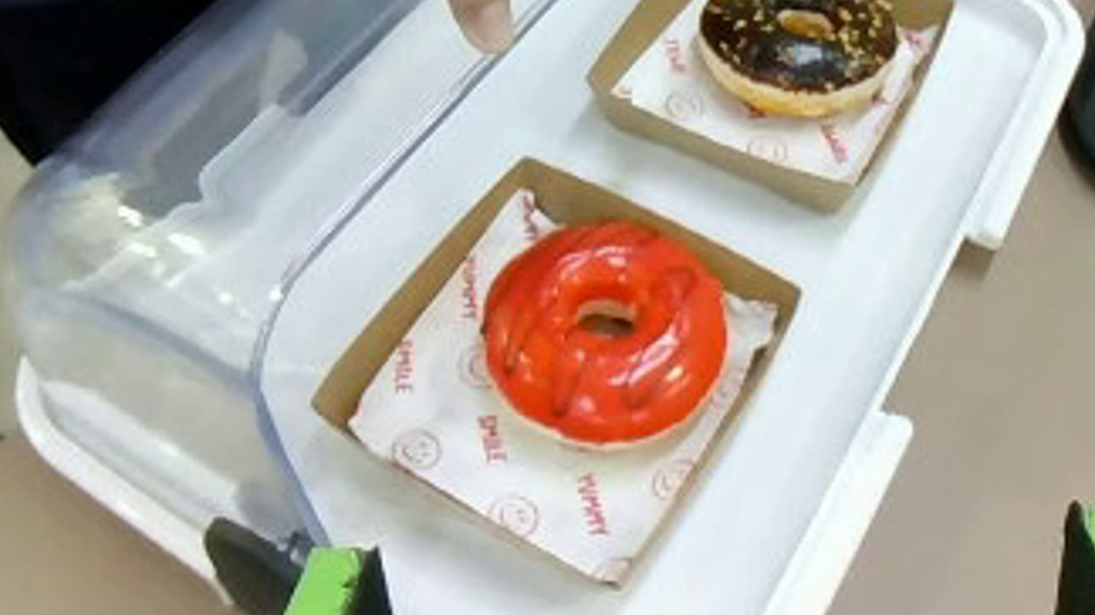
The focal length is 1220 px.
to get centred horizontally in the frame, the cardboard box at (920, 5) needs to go left.
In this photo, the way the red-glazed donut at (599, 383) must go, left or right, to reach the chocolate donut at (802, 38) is right.
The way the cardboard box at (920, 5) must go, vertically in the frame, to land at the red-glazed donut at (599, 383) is down.
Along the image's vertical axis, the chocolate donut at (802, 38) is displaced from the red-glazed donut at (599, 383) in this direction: up.
